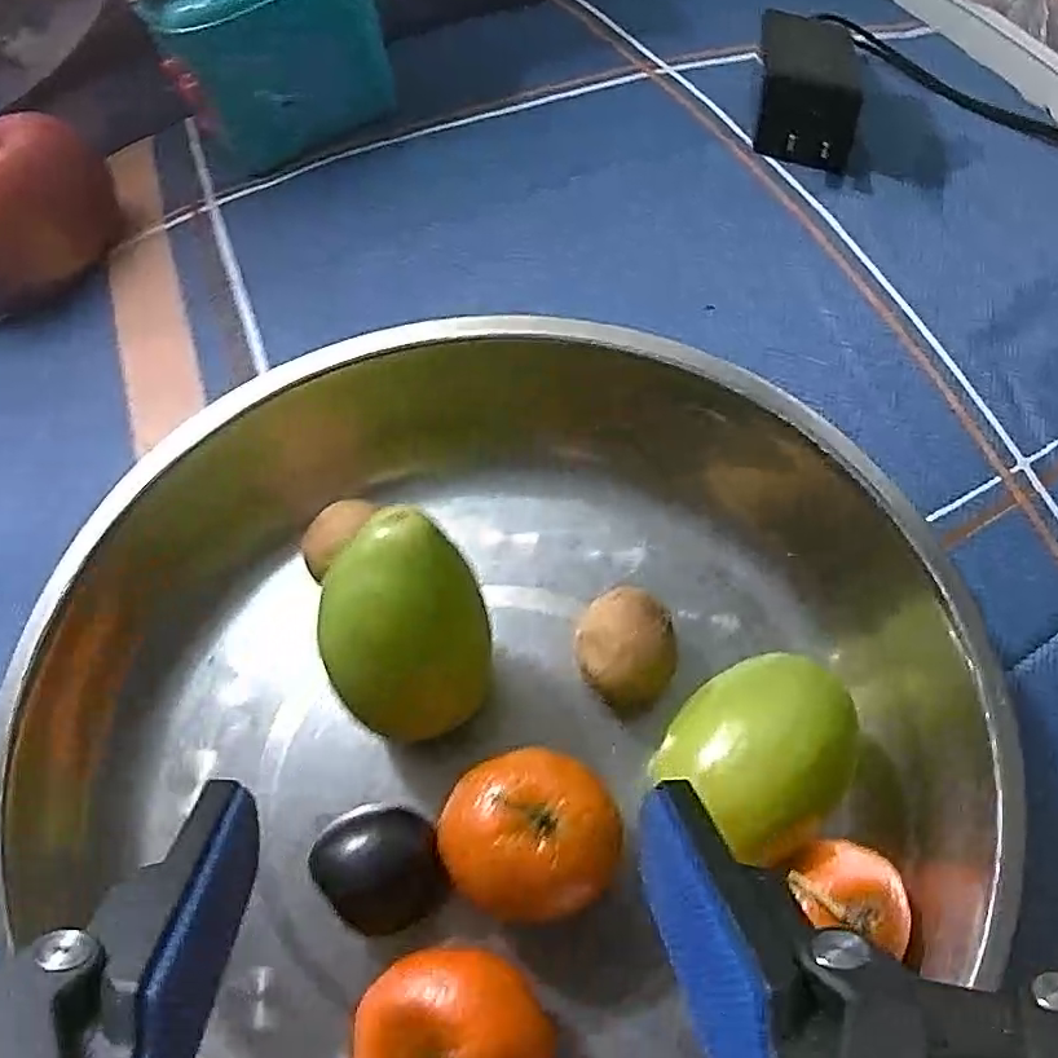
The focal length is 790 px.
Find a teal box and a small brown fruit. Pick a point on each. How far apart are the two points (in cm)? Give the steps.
Teal box: at (277, 27), depth ≈ 22.7 cm
Small brown fruit: at (622, 634), depth ≈ 17.0 cm
Gap across the image ≈ 23.3 cm
Depth gap = 22.7 - 17.0 = 5.7 cm
Distance = √(gap across the image² + depth gap²) = √(23.3² + 5.7²) = 24.0 cm
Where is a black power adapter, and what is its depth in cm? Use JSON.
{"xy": [809, 109], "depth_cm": 22.4}
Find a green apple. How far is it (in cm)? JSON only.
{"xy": [766, 740], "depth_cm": 14.1}
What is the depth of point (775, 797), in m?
0.137
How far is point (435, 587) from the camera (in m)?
0.154
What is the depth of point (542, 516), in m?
0.204
